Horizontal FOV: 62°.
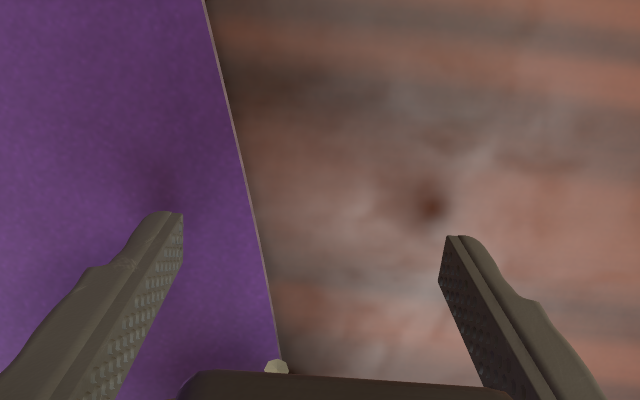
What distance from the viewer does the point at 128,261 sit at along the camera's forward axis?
13.0cm

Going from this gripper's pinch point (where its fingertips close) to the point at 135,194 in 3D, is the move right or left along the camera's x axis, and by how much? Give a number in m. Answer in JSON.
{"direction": "left", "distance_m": 0.059}

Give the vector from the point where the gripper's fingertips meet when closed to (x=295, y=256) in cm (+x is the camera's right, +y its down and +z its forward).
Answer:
(-0.7, 0.5, 2.3)

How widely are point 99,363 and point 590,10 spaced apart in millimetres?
164

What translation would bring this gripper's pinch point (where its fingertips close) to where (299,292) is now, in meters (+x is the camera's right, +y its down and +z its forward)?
(-0.006, 0.019, 0.029)

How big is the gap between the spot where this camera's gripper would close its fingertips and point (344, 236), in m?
0.023

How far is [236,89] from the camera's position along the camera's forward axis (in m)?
0.171

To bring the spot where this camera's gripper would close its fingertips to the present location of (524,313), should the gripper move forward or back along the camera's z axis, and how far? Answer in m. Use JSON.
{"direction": "back", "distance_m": 0.043}

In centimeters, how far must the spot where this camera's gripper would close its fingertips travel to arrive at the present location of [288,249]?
2.4

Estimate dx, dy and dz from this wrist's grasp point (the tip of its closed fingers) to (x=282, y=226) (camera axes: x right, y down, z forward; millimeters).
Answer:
(-11, -6, 19)

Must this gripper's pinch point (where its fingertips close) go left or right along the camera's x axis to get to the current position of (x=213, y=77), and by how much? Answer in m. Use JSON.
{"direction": "left", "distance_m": 0.031}

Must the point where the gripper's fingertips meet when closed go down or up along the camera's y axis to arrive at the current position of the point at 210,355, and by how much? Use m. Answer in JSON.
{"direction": "down", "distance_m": 0.043}

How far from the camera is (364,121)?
17.5 centimetres

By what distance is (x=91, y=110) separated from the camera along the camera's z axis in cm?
16.9

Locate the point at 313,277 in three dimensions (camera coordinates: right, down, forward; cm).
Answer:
(-0.2, 2.8, 19.4)

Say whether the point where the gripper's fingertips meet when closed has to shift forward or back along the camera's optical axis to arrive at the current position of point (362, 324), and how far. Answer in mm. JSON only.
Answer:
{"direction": "forward", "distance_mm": 34}

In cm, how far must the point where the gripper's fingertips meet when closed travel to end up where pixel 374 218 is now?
2.9

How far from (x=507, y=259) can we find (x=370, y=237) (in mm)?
50

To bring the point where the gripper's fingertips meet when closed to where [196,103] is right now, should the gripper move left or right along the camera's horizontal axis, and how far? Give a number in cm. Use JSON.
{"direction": "left", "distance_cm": 3.6}

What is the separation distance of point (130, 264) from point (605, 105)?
152 mm
